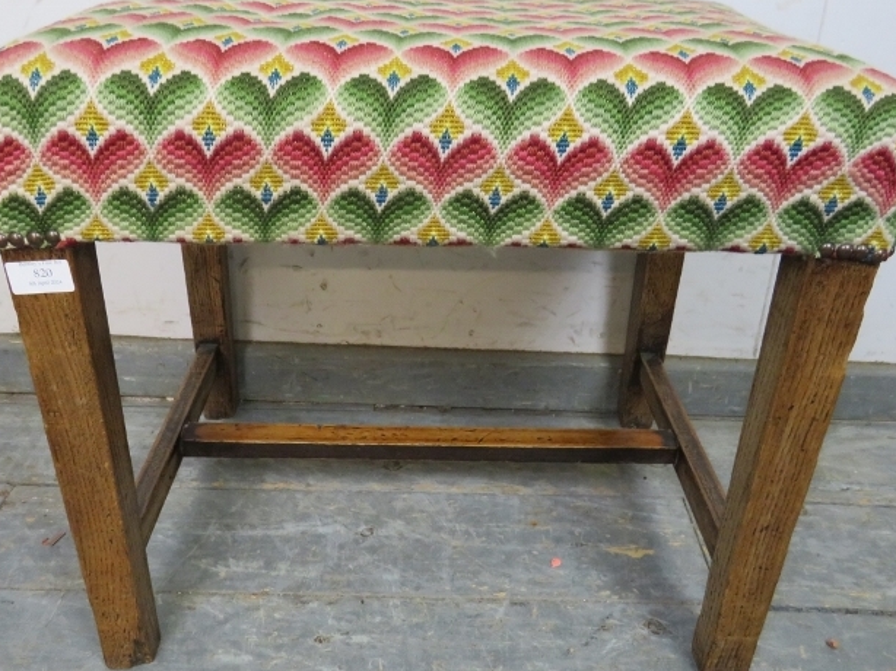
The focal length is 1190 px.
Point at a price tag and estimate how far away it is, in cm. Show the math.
Position in the image: (40, 277)
Endpoints: (8, 277), (70, 277)
Span in the image = 70 - 8 = 62 px
Real span ≈ 3.6 cm
Distance from the camera = focal length × real span / span in the image = 1190 × 3.6 / 62 = 69.1 cm
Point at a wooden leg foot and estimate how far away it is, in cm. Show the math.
Position in the image: (91, 451)
Endpoints: (50, 250), (134, 664)
Span in the image = √((134 - 50)² + (664 - 250)²) = 422 px
Real span ≈ 26.4 cm
Distance from the camera = focal length × real span / span in the image = 1190 × 26.4 / 422 = 74.4 cm
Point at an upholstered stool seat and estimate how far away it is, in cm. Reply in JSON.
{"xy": [439, 172], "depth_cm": 64.2}
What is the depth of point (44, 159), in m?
0.632
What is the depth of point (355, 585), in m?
0.930
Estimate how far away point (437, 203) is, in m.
0.652
